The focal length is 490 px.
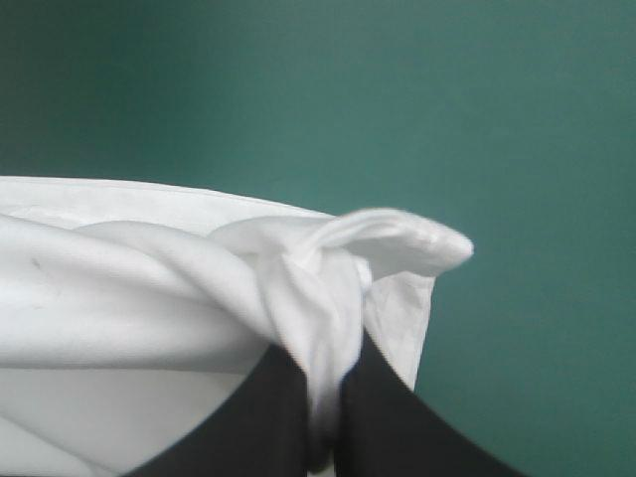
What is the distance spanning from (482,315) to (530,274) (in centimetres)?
3.1

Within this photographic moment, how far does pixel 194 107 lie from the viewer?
10.16 inches

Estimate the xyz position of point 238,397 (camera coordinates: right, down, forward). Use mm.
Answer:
(-13, 30, 80)

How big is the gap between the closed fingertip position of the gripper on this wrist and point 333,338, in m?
0.022

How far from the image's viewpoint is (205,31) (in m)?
0.265

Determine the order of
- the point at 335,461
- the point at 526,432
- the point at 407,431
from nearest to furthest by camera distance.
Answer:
the point at 407,431, the point at 335,461, the point at 526,432

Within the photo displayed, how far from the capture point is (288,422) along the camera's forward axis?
73mm

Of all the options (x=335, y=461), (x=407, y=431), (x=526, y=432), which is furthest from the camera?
(x=526, y=432)

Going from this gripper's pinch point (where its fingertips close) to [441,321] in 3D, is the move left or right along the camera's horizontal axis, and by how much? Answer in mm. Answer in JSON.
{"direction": "right", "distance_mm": 59}

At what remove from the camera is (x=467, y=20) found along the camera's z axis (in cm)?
26.5

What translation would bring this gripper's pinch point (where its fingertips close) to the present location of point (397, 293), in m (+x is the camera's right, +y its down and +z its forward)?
(0.038, 0.006, 0.115)

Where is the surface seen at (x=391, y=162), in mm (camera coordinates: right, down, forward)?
(38, -27, 252)

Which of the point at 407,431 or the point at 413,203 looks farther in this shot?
the point at 413,203

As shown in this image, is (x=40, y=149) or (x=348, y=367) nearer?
(x=348, y=367)

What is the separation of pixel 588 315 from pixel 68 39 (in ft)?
0.986

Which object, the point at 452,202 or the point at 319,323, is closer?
the point at 319,323

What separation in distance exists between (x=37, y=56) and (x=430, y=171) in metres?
0.217

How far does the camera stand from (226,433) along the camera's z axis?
0.069 meters

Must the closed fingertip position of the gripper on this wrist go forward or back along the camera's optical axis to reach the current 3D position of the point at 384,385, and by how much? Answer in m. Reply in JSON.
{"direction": "back", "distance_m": 0.038}

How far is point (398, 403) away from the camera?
0.079 meters

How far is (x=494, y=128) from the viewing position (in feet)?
0.837

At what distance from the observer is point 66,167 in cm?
25.2

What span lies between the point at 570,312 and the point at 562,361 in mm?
23

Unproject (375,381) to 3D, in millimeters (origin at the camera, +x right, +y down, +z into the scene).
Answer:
(10, 29, 86)

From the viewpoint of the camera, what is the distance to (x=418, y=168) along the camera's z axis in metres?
0.252

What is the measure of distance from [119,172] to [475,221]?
18.2 cm

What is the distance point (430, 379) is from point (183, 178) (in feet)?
0.512
